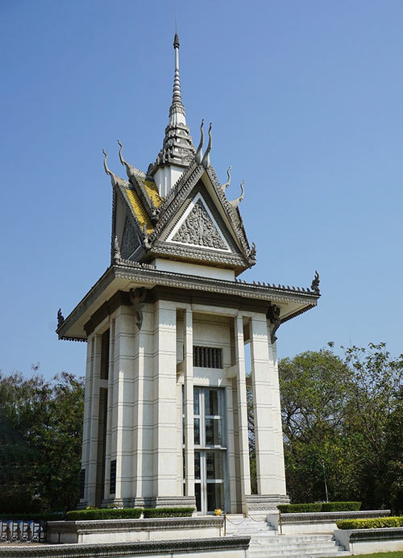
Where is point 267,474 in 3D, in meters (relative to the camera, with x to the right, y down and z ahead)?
(2.43, 7.13, 21.28)

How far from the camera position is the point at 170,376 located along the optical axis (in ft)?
68.2

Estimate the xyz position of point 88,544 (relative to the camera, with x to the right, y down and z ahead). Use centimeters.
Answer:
(-262, 615, 1351)

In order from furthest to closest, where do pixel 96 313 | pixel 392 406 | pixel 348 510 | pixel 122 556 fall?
pixel 392 406 → pixel 96 313 → pixel 348 510 → pixel 122 556

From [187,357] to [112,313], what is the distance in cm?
363

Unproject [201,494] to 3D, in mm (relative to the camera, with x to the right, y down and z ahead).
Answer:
(15, 7809, 21125)

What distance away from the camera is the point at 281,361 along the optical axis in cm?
4409

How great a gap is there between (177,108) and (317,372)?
73.4ft

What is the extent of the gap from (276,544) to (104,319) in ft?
36.0

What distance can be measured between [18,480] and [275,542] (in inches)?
794

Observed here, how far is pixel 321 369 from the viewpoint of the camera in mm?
42250

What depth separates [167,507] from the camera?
1825cm

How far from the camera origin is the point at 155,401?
20.6 meters

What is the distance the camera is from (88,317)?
82.9ft

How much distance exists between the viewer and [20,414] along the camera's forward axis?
34.3 meters

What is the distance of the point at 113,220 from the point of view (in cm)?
2745

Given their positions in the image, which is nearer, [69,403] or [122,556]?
[122,556]

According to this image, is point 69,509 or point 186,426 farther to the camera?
point 69,509

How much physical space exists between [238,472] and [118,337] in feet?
22.1

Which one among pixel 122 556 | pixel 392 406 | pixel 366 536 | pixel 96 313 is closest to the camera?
pixel 122 556

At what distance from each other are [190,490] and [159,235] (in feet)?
31.7

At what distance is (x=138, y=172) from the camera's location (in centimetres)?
2656
